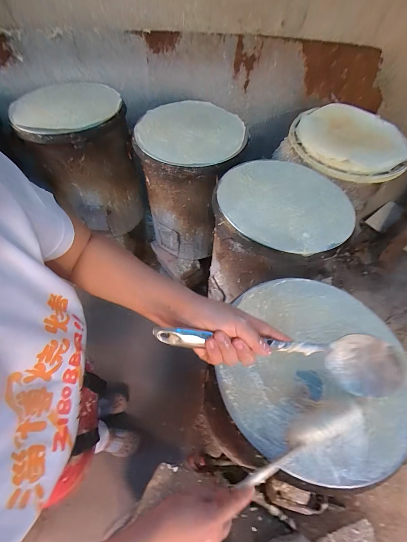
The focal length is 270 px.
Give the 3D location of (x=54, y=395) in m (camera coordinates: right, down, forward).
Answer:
(-0.164, 0.137, 0.294)

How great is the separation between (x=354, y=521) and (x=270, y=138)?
144.4 centimetres

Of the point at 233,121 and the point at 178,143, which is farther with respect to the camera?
the point at 233,121

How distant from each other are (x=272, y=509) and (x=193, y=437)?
78.4 centimetres

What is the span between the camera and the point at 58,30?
1217 mm

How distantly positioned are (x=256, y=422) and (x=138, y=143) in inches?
34.88

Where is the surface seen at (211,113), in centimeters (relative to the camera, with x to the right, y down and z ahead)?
(3.3, -61.5, 104.1)

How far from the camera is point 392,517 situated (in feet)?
3.464

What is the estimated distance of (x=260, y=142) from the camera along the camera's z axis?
130.0 centimetres

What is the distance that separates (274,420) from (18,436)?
14.50 inches

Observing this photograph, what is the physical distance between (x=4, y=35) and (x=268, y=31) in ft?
3.625

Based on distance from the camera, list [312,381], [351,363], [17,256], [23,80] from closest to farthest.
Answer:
[17,256], [351,363], [312,381], [23,80]

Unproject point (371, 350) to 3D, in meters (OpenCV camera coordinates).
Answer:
(0.243, 0.115, 0.387)

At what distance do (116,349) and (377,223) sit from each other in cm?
167.0

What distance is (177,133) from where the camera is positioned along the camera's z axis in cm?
91.6

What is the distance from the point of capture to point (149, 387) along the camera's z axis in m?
1.243

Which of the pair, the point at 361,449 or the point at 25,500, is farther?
the point at 361,449

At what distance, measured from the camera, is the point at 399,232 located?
1.538 metres

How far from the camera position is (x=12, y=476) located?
23.4 cm

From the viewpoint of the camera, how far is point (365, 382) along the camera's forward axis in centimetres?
38.8

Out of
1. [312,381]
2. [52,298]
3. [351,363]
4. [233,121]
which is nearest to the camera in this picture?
[52,298]

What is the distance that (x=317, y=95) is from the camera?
114.1cm
